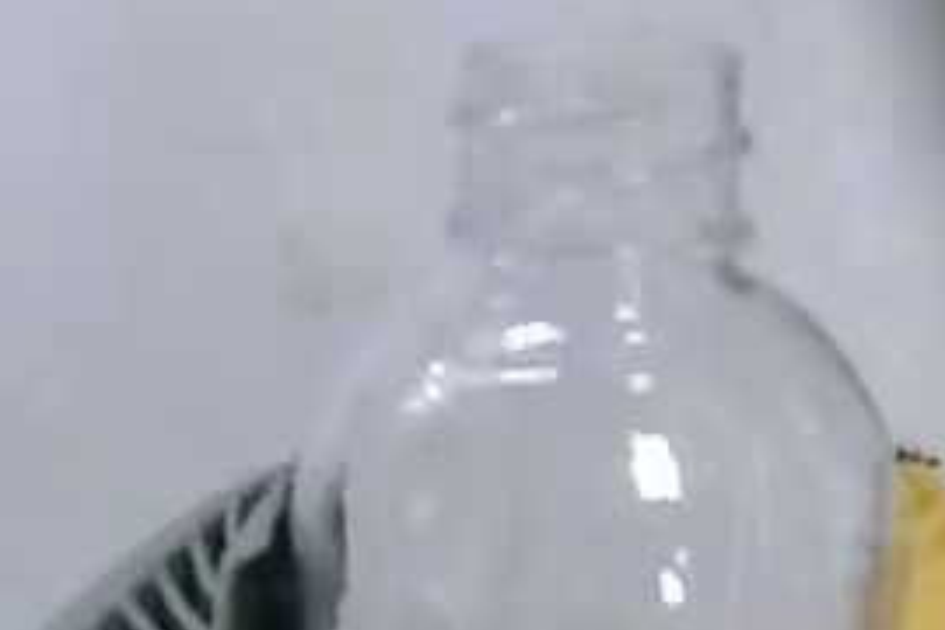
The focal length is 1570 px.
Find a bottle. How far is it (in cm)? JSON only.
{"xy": [589, 509], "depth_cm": 10.7}
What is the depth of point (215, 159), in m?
0.22
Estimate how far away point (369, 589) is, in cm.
11.5
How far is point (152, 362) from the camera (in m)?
0.22
